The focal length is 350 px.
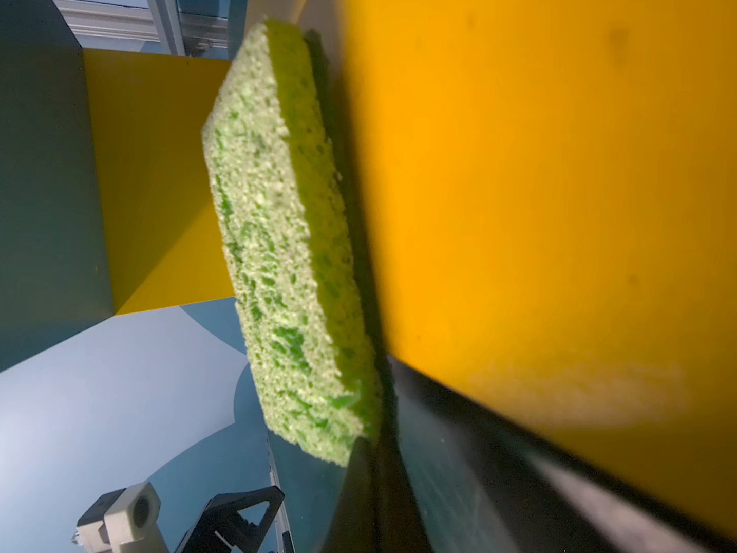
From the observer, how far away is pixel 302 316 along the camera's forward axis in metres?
0.10

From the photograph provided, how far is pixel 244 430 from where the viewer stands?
746 millimetres

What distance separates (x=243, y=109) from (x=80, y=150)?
0.21m

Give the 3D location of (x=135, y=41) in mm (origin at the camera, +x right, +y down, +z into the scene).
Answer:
(-368, -346, 521)

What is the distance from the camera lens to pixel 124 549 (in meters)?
0.28

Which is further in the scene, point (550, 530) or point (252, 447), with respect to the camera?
point (252, 447)

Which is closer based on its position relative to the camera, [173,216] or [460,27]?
[460,27]

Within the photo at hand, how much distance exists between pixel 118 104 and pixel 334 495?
1.044 ft

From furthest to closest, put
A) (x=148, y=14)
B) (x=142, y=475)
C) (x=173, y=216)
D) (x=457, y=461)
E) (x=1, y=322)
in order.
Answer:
1. (x=142, y=475)
2. (x=148, y=14)
3. (x=173, y=216)
4. (x=1, y=322)
5. (x=457, y=461)

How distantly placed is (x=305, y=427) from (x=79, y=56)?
1.005ft

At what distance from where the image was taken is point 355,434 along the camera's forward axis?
0.09 m

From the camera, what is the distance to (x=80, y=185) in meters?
0.23

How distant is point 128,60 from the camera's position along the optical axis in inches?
10.49

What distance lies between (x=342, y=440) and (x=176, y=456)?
2.504ft

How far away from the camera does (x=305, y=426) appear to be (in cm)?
11.6

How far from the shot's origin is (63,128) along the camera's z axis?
0.21 metres

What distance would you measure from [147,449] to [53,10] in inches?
27.22

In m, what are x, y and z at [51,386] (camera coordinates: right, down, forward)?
(-0.532, 0.171, 0.588)

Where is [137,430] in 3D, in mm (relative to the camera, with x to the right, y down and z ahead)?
(-430, 267, 660)

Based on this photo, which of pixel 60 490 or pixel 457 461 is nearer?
pixel 457 461

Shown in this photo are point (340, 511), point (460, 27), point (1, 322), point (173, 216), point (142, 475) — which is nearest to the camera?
point (460, 27)

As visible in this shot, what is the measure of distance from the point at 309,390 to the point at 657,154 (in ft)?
0.33

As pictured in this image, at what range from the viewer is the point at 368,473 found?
79mm
